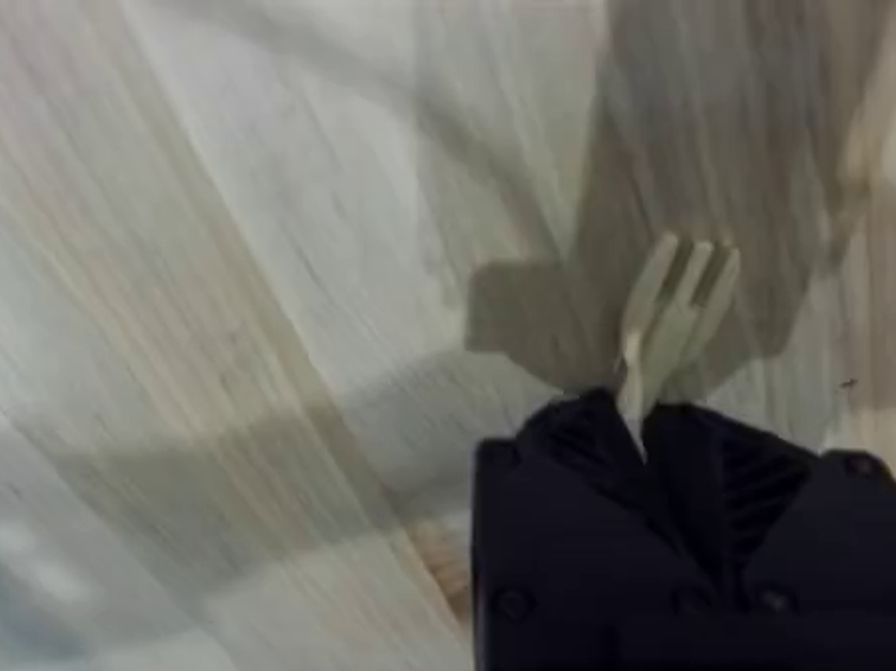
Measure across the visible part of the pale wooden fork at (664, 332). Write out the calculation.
Real span ≈ 2.4 cm
Edges: (623, 312), (702, 352)
Apparent span = √((702 − 623)² + (352 − 312)²) = 89 px
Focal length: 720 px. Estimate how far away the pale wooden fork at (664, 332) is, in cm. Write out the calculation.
Depth = focal length × real span / apparent span = 720 × 2.4 / 89 = 19.4 cm
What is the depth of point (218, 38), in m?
0.149
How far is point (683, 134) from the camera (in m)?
0.162
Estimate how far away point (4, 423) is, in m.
0.210
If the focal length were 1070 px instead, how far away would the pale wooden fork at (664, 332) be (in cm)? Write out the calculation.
Depth = focal length × real span / apparent span = 1070 × 2.4 / 89 = 28.9 cm
